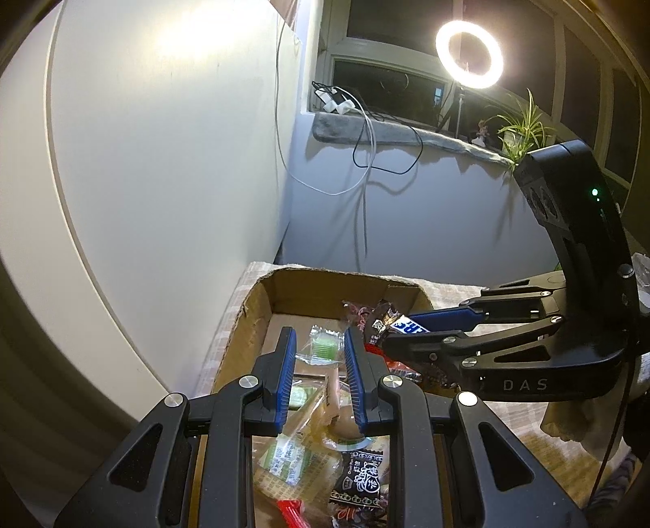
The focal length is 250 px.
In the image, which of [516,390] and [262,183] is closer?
[516,390]

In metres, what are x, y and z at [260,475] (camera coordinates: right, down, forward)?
(-0.038, 0.131, 0.115)

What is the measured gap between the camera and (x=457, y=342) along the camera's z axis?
11.0 centimetres

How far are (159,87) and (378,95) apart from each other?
1.375 metres

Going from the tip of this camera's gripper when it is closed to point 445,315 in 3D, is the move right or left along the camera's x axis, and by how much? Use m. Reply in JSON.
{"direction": "right", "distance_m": 0.084}

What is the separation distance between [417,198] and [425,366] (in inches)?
25.05

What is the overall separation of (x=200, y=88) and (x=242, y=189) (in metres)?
0.165

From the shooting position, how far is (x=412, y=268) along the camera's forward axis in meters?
0.804

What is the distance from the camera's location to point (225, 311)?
28.9cm

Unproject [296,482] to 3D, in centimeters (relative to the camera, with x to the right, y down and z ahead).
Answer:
(-1.5, 13.3, 11.4)

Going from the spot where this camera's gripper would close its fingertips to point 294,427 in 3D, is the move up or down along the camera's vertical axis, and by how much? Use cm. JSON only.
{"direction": "down", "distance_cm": 7.2}

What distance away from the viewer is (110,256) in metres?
0.097

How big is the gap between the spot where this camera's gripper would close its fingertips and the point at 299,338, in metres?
0.126

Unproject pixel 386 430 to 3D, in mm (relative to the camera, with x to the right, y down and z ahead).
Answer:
(21, 50, 65)

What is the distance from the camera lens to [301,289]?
10.22 inches

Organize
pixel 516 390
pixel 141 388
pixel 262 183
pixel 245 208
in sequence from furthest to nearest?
pixel 262 183 → pixel 245 208 → pixel 141 388 → pixel 516 390

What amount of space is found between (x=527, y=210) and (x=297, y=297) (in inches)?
33.76

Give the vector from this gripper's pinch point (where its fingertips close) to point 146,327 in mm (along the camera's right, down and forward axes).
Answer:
(-116, 4, 3)

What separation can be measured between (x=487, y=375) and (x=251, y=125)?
345 mm

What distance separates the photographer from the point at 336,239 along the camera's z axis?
0.772m

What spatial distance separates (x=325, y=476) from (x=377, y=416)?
0.099 meters

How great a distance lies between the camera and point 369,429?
65 mm

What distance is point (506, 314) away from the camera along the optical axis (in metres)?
0.130

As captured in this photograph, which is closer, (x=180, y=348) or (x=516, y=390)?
(x=516, y=390)

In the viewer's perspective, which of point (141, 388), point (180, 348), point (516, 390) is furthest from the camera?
point (180, 348)

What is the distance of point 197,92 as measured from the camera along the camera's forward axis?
5.58 inches

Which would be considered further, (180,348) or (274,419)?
(180,348)
